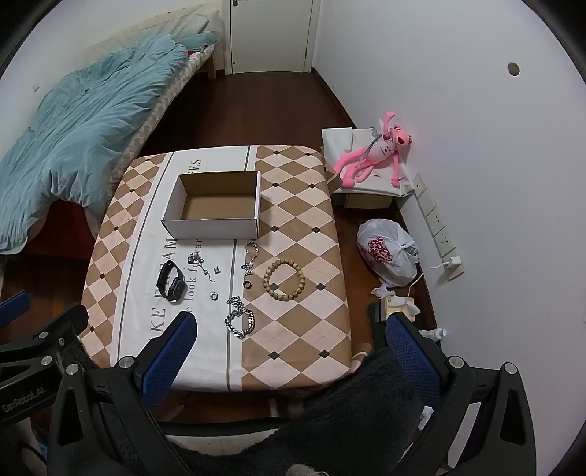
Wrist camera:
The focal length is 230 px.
Relative to the camera, is the white plastic bag seen at (x=386, y=252) nearer than the low table seen at (x=304, y=329)? no
The black smartwatch seen at (x=170, y=281) is how far from the camera? Reply in plain English. Depth: 383 mm.
What's the spatial distance between the white plastic bag seen at (x=386, y=252) and the low table seen at (x=304, y=329)? Reply in plain English. About 517 mm.
How far are the black smartwatch seen at (x=170, y=281) and the open cardboard box seen at (x=214, y=208) from each other? Reply in plain English. Around 181 mm.
How far does the camera sit from the power strip seen at (x=437, y=223)? Reply in plain English. About 723 mm.
